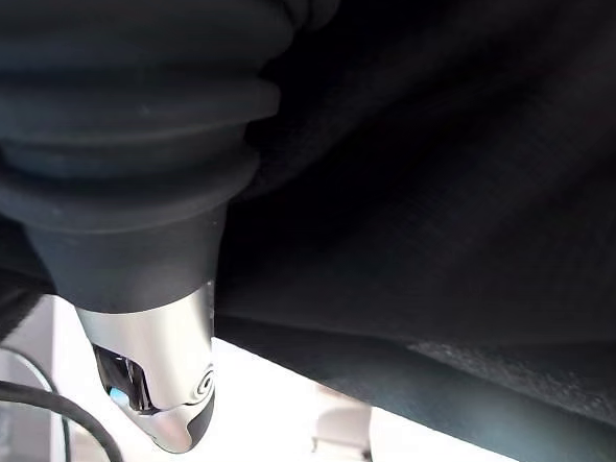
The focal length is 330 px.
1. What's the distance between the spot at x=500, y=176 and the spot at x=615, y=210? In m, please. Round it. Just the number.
0.03
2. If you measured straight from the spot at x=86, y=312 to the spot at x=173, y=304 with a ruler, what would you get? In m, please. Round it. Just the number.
0.02
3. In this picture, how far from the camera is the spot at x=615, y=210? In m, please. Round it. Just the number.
0.07
